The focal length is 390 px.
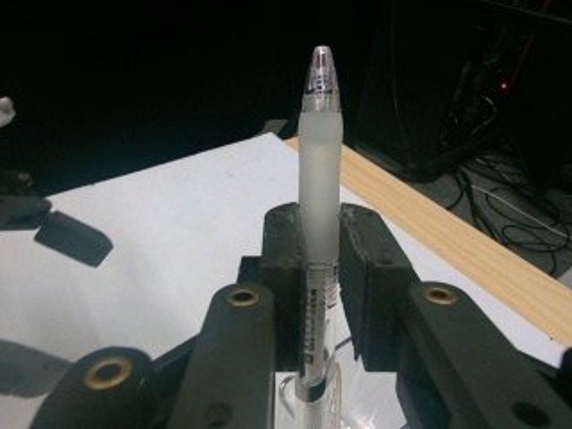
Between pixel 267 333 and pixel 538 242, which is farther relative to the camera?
pixel 538 242

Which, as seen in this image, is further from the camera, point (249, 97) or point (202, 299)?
point (249, 97)

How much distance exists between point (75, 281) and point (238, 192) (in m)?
0.185

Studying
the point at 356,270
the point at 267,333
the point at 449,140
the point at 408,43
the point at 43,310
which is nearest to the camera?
the point at 267,333

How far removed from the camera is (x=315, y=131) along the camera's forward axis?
0.092 metres

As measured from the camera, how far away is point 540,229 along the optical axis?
143.1 centimetres

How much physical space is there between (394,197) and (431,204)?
45 millimetres

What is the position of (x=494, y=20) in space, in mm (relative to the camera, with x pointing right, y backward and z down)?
(678, -1257, -633)

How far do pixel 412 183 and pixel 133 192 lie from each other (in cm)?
135.7

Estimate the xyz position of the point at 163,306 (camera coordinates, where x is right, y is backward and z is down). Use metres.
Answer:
(-0.099, -0.313, 0.074)

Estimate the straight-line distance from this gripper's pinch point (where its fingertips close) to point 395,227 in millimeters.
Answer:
313

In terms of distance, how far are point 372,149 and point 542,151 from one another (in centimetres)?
65.5

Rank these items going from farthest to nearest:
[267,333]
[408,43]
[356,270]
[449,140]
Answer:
1. [449,140]
2. [408,43]
3. [356,270]
4. [267,333]

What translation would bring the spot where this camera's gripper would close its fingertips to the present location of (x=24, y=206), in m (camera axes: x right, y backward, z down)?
(-0.157, -0.106, -0.011)

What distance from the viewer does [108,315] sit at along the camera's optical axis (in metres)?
0.303

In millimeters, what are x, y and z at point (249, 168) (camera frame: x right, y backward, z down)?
(-45, -475, -56)

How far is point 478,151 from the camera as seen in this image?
178.0cm

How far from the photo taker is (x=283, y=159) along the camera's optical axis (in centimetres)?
49.4

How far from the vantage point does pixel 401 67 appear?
1411 millimetres

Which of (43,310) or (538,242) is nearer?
(43,310)

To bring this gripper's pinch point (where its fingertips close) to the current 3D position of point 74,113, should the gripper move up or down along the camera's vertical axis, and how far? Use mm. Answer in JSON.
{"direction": "up", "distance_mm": 202}

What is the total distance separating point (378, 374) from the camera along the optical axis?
281 millimetres

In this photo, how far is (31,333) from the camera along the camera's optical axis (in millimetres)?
287

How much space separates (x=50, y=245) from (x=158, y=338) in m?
0.103

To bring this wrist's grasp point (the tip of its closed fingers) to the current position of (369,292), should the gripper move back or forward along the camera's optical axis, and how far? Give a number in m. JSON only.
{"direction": "back", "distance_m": 0.036}

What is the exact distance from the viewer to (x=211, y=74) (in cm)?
98.4

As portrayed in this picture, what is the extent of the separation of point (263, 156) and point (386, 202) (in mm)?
165
